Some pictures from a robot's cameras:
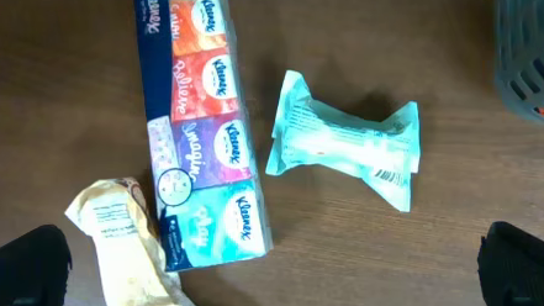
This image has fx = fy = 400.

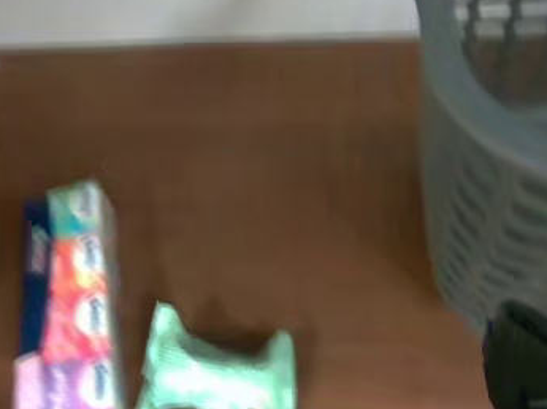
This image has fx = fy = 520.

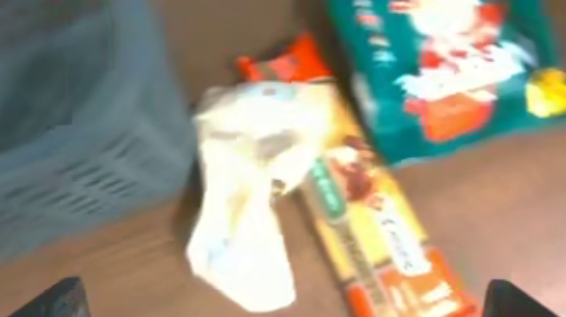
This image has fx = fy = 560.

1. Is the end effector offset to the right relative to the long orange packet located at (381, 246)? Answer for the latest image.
no
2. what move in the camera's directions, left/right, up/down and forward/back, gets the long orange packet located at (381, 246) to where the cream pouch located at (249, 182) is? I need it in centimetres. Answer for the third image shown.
left 11.6 cm, up 5.4 cm, forward 1.1 cm
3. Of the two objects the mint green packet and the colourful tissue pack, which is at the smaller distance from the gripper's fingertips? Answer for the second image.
the mint green packet
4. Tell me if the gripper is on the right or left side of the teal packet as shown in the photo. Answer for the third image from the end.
left
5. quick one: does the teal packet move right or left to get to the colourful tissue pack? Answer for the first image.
left
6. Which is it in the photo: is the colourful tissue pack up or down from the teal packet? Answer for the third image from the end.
down
